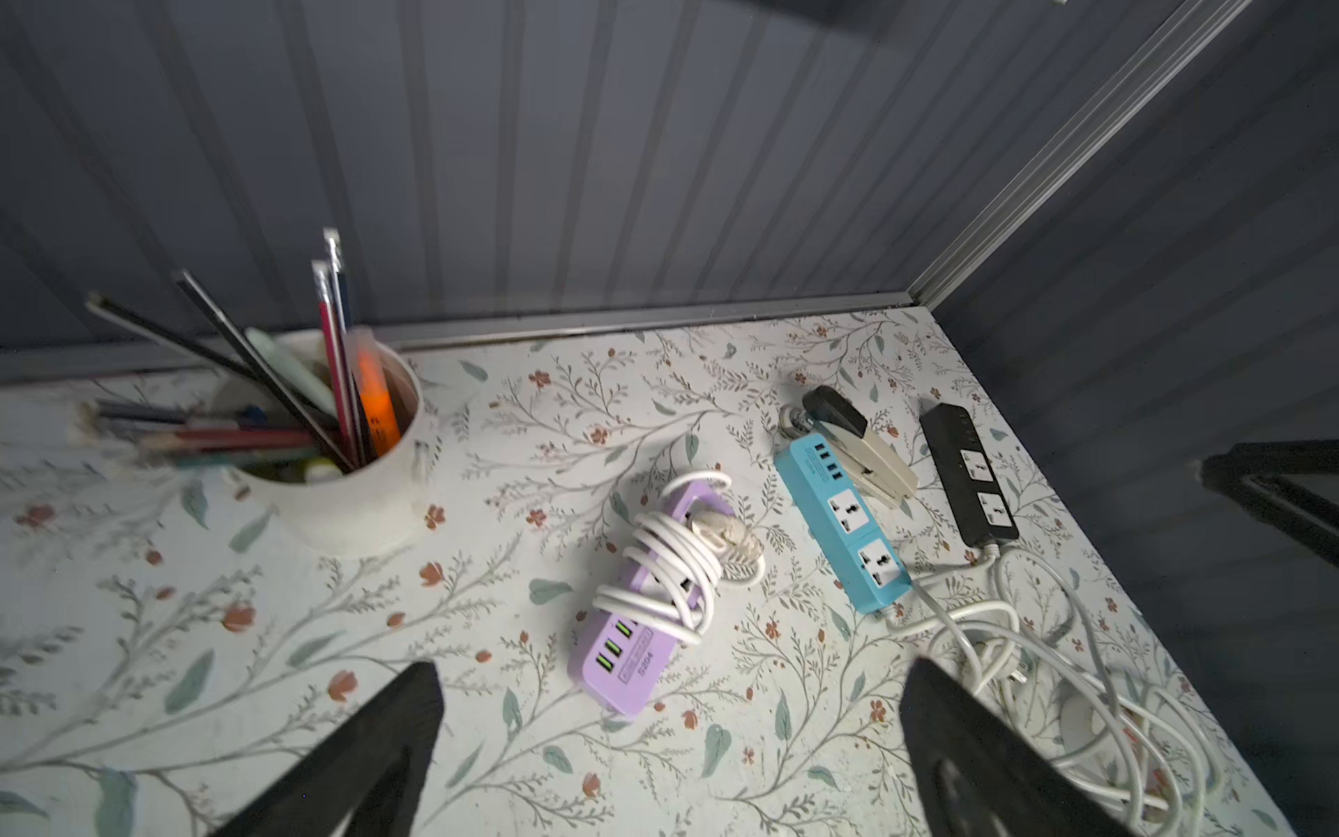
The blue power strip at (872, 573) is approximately six centimetres in width.
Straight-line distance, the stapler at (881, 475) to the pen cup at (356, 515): forty-five centimetres.
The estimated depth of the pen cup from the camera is twenty-seven centimetres.
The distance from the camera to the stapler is forty-eight centimetres.
